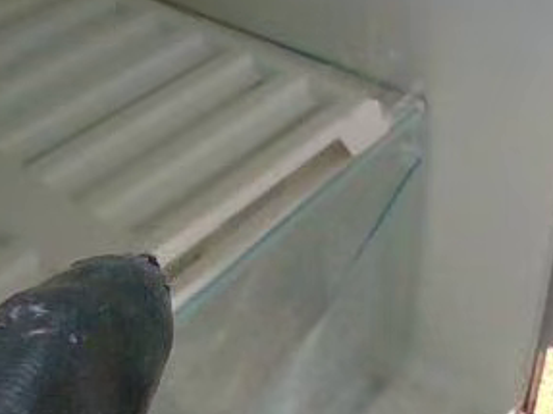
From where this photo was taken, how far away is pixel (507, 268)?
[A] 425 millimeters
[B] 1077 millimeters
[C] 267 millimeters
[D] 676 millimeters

A

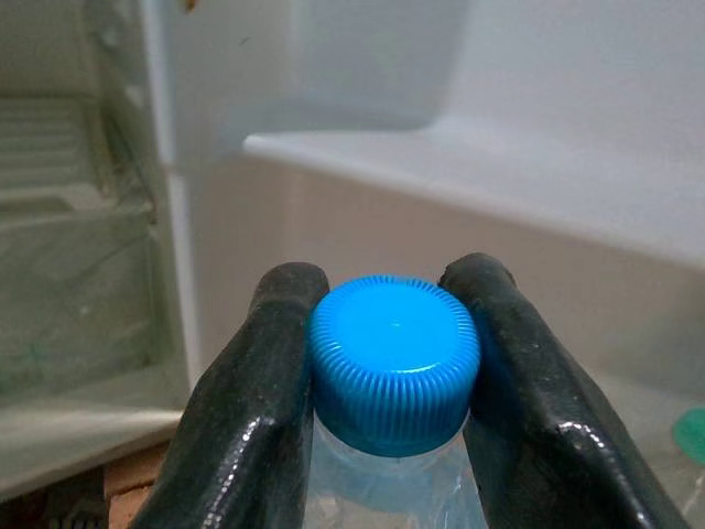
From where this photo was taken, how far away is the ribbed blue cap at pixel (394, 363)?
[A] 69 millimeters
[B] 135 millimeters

A

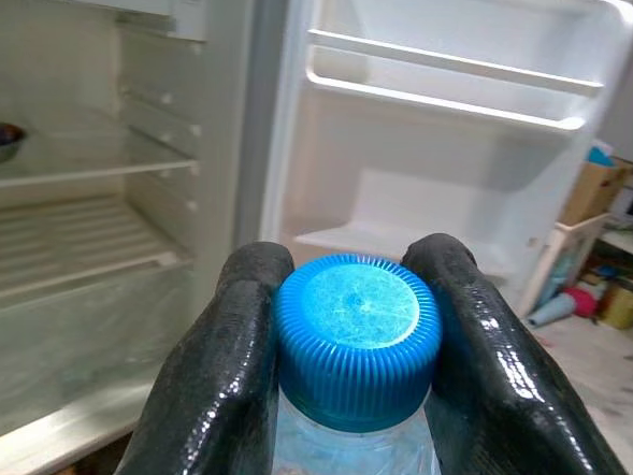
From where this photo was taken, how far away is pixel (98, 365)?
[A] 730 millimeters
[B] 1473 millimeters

A

